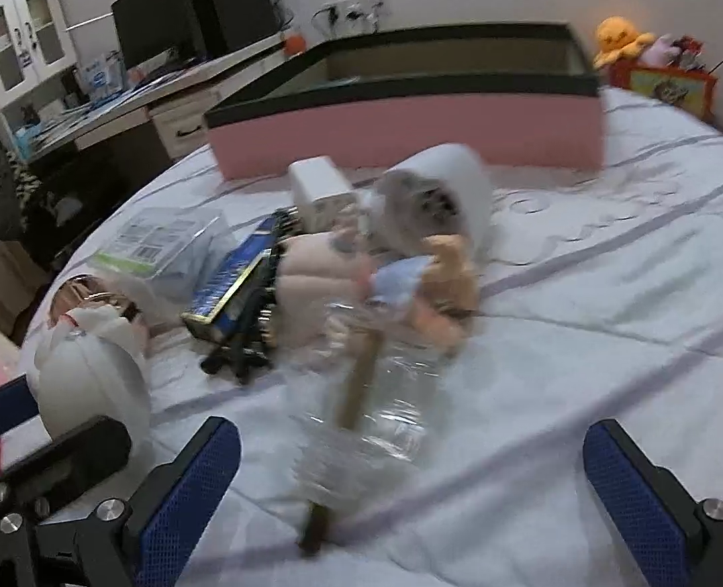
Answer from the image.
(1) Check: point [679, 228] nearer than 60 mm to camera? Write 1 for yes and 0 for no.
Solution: 0
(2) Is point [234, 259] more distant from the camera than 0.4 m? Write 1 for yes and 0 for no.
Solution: 0
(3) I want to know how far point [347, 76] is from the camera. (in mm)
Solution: about 429 mm
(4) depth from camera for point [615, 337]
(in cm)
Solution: about 12.2 cm
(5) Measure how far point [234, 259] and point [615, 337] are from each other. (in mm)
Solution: about 169 mm
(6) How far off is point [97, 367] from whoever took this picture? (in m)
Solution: about 0.109 m
